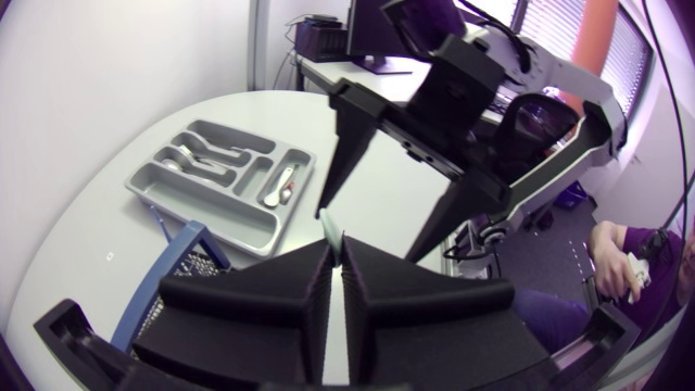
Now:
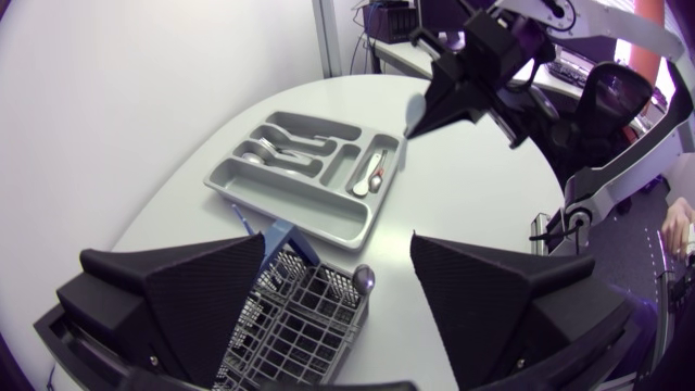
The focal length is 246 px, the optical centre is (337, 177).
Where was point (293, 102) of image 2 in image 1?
[215, 112]
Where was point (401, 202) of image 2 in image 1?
[309, 214]
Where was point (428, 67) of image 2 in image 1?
hidden
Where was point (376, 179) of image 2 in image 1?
[286, 192]
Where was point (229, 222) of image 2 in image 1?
[147, 226]
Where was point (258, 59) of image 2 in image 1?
[188, 65]
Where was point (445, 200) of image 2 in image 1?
[352, 213]
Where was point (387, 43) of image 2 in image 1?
[313, 62]
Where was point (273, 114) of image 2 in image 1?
[194, 122]
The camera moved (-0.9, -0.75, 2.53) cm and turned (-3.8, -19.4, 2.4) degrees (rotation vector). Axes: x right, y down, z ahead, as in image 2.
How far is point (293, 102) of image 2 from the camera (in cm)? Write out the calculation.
In image 1: (215, 112)
Lens distortion: too large to triangulate
Depth ≈ 77.3 cm
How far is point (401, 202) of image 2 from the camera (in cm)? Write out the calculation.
In image 1: (309, 214)
Lens distortion: small
Without the rotation = (309, 214) rotated by (3.8, 19.4, -2.4) degrees = (395, 197)
Parallax in x = 395 - 401 = -6 px, too small to triangulate
Depth ≈ 44.8 cm
